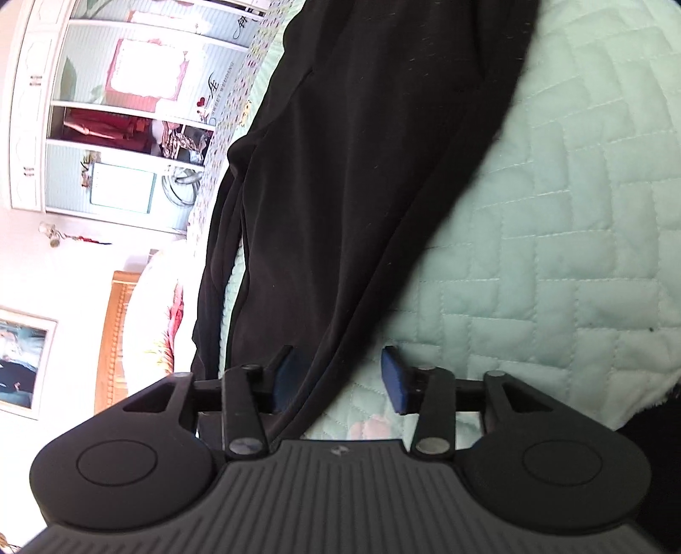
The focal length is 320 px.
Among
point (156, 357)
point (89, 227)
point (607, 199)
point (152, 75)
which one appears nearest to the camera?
point (607, 199)

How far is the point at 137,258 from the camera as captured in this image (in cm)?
223.8

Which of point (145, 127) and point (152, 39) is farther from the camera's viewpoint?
point (145, 127)

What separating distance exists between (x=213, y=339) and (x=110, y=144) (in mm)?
2375

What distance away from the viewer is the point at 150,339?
1.27 m

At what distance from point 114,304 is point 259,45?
1742mm

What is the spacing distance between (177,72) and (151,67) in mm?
216

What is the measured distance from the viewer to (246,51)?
68.74 inches

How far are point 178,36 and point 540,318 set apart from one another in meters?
2.50

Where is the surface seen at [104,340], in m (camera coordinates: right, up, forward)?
(-1.421, -0.369, 1.497)

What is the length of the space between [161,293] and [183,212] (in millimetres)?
1366

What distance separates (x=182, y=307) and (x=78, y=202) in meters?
1.80

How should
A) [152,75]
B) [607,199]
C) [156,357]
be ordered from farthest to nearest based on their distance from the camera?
[152,75]
[156,357]
[607,199]

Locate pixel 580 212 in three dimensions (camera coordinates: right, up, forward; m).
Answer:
(0.078, 0.022, 0.082)

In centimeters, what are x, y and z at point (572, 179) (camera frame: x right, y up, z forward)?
(7.8, 3.4, 8.3)

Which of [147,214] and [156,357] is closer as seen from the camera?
[156,357]

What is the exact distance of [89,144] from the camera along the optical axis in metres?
1.76

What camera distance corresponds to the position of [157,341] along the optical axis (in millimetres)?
1291

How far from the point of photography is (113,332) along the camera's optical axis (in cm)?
156.3

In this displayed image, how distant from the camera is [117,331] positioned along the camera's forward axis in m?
1.58

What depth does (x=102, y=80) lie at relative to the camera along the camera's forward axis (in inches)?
57.89

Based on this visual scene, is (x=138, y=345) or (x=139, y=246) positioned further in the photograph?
(x=139, y=246)

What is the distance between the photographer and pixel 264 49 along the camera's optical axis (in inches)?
30.50
